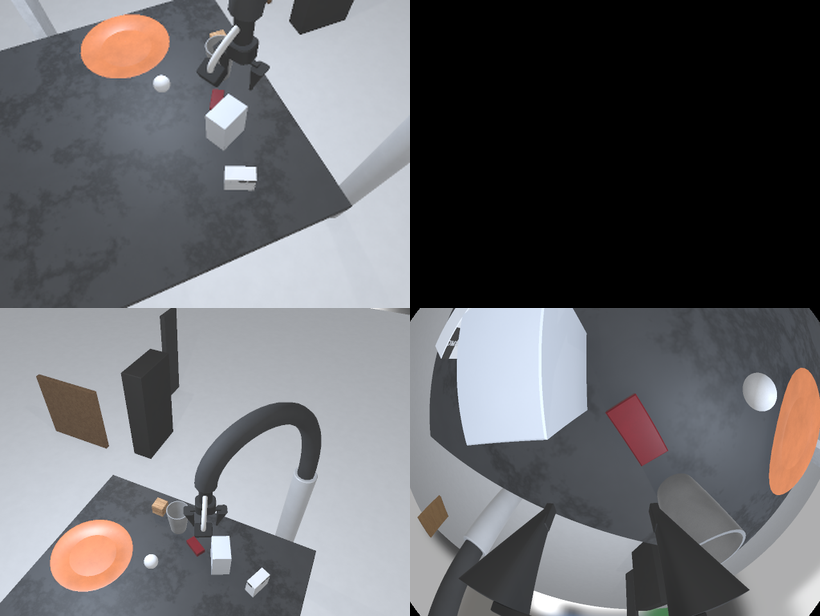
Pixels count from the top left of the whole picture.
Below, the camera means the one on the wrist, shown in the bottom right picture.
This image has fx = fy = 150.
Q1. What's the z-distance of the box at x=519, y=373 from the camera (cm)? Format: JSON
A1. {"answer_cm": 4.3}

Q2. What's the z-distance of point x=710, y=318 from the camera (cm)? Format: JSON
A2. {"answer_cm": 8.9}

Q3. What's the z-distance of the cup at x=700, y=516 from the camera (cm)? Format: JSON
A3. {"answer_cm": 9.8}

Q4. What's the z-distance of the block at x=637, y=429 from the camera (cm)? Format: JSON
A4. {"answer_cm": 13.0}

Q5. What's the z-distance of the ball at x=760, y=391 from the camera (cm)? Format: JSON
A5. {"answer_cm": 9.0}

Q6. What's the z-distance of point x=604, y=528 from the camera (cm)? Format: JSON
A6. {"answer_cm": 20.9}

